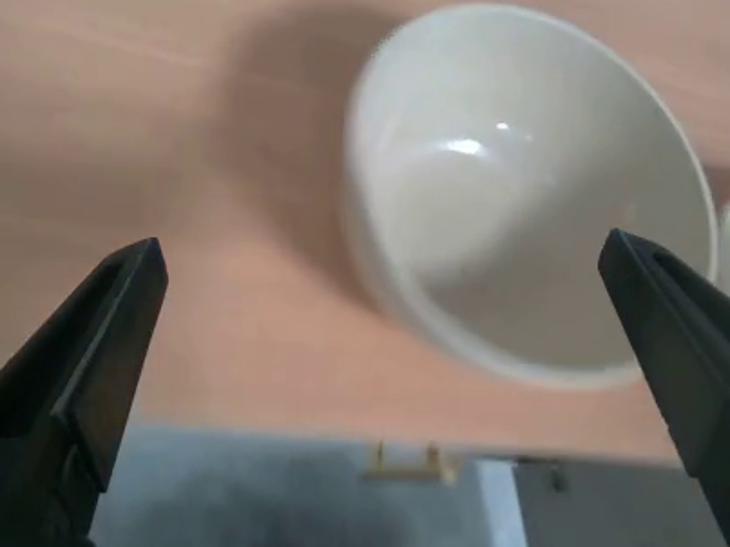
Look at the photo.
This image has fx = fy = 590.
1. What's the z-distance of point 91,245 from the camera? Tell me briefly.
The distance from the camera to point 91,245 is 21.2 cm.
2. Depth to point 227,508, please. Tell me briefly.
The range from the camera to point 227,508 is 88.4 cm.
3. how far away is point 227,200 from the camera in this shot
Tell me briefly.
Along the camera's viewing axis, point 227,200 is 23.3 cm out.
